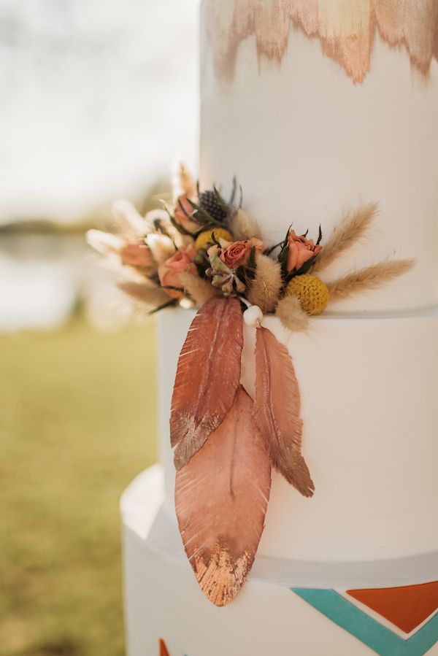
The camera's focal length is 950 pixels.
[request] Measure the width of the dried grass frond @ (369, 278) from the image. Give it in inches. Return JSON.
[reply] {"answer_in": 0.5}
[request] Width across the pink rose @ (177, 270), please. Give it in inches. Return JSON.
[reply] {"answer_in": 0.9}
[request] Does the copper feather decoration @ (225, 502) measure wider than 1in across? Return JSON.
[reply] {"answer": true}
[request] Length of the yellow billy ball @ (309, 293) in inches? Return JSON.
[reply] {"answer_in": 1.1}
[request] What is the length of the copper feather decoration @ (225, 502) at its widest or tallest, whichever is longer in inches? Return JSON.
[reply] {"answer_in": 5.2}
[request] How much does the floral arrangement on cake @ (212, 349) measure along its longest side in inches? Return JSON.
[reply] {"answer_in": 10.0}
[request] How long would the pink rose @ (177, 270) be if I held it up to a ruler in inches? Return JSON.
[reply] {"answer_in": 1.4}
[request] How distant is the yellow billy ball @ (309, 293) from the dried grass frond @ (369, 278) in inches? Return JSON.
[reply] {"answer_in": 1.6}
